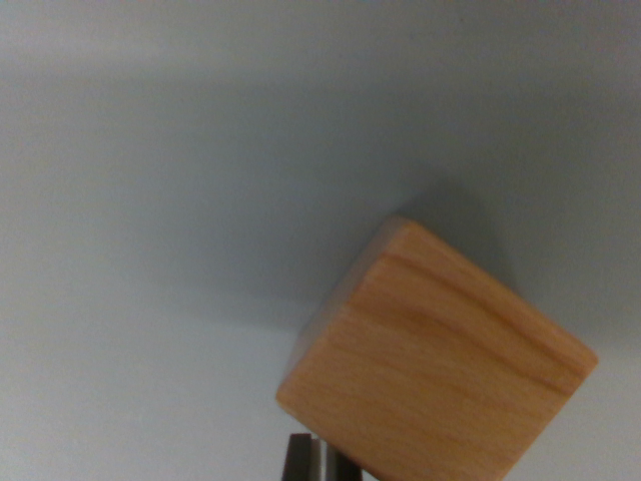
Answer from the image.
At what distance from the camera does the point at 90,334 appear? Use centimeters. Return JSON.

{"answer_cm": 15.5}

Nearer to camera: the point at 25,249, or the point at 403,452? Return JSON.

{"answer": "point at 403,452"}

Range to the point at 391,23? Use centimeters. Return JSON.

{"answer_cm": 14.4}

